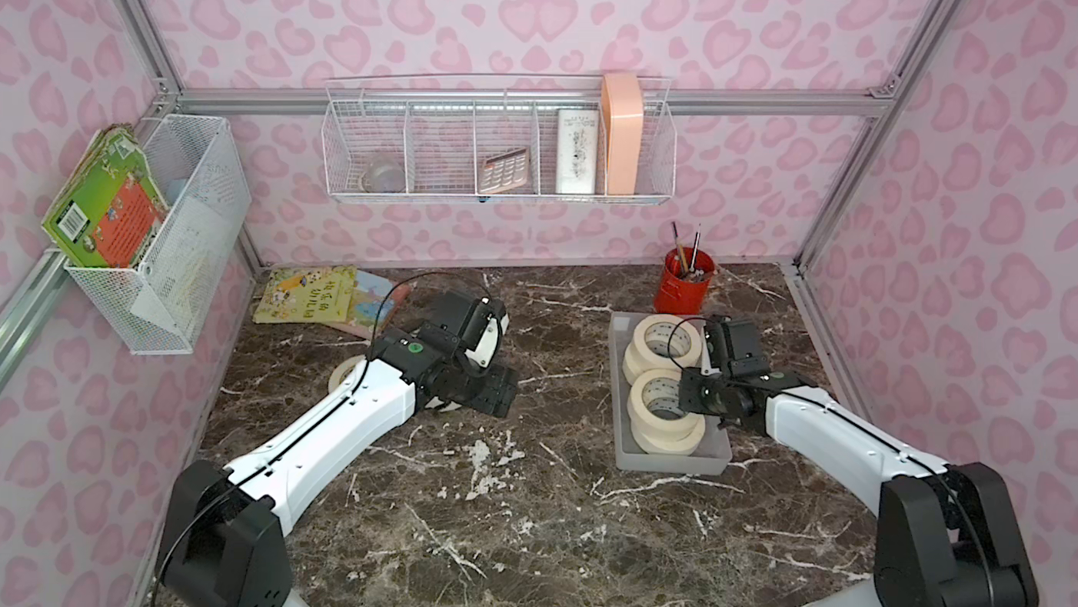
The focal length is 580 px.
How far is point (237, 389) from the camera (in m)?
1.046
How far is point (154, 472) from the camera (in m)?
0.942
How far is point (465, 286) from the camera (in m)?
1.205
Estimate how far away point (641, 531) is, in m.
0.875
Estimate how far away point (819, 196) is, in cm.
115.4
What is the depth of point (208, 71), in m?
0.943
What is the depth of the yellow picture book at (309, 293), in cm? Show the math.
Real size: about 20.2 cm
Endpoints: (261, 293), (357, 293)
Size in the image = 357 - 261 = 96 px
Distance = focal length * real size / size in the image = 580 * 20.2 / 96 = 122.0 cm
